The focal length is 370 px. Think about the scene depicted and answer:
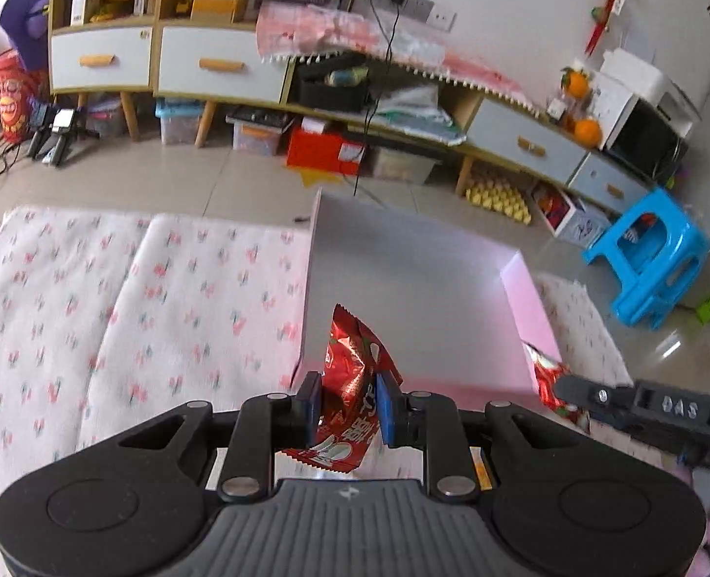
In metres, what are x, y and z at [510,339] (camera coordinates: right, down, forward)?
(0.169, 0.055, 0.368)

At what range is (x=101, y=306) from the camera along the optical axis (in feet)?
0.817

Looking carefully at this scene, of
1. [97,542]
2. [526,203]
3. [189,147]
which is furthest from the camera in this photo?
[526,203]

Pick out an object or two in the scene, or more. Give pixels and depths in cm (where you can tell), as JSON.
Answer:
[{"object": "red carton", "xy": [324, 150], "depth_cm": 101.4}, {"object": "red foil snack packet", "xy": [351, 354], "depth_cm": 14.1}, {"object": "blue plastic stool", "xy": [650, 251]}]

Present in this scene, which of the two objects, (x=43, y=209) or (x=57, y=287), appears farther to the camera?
(x=43, y=209)

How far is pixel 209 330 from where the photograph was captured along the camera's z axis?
0.269m

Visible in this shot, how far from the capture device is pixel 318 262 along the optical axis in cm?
35.2

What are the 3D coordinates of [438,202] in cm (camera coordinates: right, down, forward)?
(27.3, -28.1, 114.8)

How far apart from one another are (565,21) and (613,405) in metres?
1.412

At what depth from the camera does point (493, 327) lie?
1.217ft

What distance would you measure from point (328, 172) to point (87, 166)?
74.9cm

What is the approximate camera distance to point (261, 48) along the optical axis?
75.5 cm

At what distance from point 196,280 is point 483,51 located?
1237mm

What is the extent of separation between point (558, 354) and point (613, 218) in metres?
1.364

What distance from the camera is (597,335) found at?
0.412 m

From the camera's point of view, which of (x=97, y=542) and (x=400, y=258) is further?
(x=400, y=258)

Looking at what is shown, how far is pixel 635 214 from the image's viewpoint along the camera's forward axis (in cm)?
105.3

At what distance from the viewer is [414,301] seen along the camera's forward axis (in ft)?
1.184
